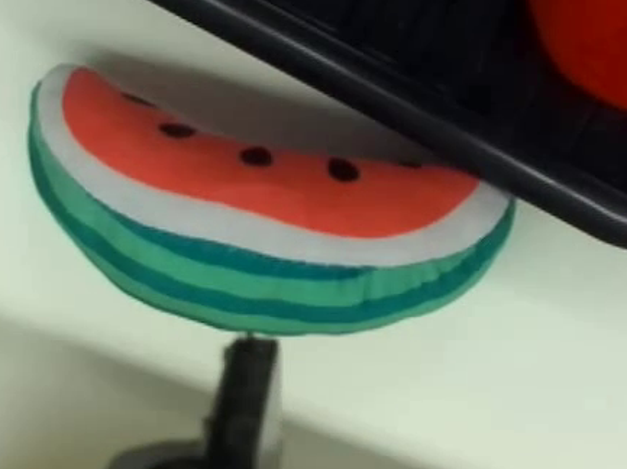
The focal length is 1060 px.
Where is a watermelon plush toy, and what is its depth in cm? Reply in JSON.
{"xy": [271, 241], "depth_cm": 25.2}
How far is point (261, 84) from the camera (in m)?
0.307
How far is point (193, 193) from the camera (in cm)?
25.3
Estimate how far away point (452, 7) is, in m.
0.302
